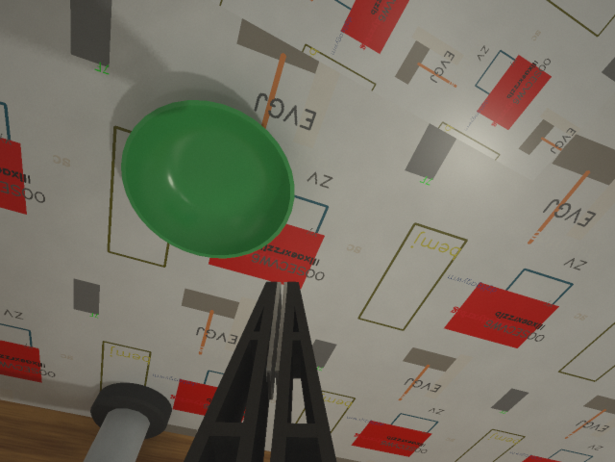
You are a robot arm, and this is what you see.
### Could you estimate how far the bowl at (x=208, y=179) is from the fingertips of the gripper, in cm? A rough figure will do. Reply in plain English.
Straight-line range from the fingertips to the bowl: 16 cm.

### Before grasping the spot at (x=388, y=233), does the gripper need to go left?
Nope.

### What's the lateral misalignment of the spot at (x=256, y=182) relative to the jaws, in cm? A rough figure will do. Reply in plain English.
Measured sideways from the fingers, the position of the spot at (x=256, y=182) is 3 cm to the left.

### The spot at (x=340, y=56), left of the hand or right of it? Reply in plain English.
Compared with the jaws, the spot at (x=340, y=56) is off to the right.

